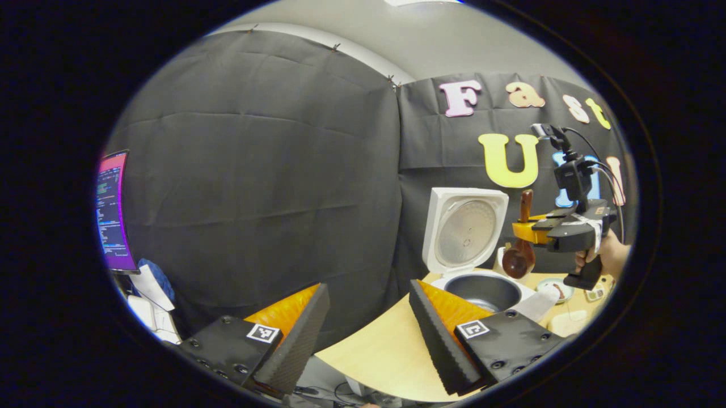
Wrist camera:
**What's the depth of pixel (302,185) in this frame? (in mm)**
717 millimetres

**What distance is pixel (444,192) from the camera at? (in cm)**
39.4 centimetres

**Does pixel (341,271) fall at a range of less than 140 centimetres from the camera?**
Yep

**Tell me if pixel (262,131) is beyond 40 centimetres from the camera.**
Yep

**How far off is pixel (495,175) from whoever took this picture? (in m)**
0.756 metres

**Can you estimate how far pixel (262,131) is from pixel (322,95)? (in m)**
0.400 metres

